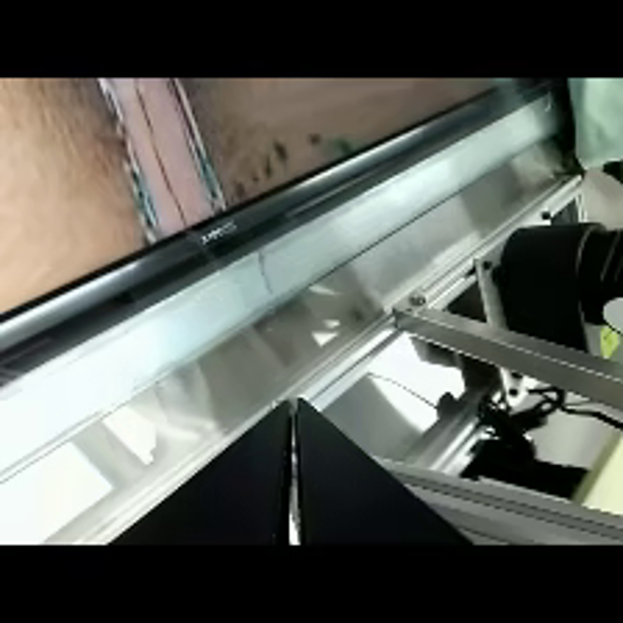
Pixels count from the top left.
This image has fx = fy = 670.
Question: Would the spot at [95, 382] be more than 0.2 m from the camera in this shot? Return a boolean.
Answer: true

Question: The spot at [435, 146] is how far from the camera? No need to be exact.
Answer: Roughly 57 cm.

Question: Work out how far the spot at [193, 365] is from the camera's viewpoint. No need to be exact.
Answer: Roughly 40 cm.

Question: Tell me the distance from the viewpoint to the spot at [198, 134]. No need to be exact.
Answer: Its depth is about 41 cm.

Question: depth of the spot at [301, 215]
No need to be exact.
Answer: Around 47 cm.

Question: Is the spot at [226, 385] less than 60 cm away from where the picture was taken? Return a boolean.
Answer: true

